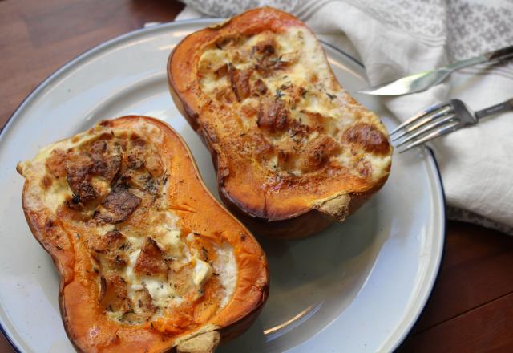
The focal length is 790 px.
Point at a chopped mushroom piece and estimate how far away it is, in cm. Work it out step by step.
Location: (118, 205)
Edges: (99, 219), (133, 194)
Size in pixels = √((133 - 99)² + (219 - 194)²) = 42 px
Physical size ≈ 2.4 cm
Distance from the camera = focal length · physical size / size in pixels = 790 · 2.4 / 42 = 45.1 cm
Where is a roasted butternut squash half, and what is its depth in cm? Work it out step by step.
Location: (278, 123)
Edges: (206, 28), (347, 214)
Size in pixels = √((347 - 206)² + (214 - 28)²) = 233 px
Physical size ≈ 14.5 cm
Distance from the camera = focal length · physical size / size in pixels = 790 · 14.5 / 233 = 49.2 cm
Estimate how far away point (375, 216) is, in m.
0.524
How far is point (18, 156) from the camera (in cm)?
52.6
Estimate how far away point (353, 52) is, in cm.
59.0
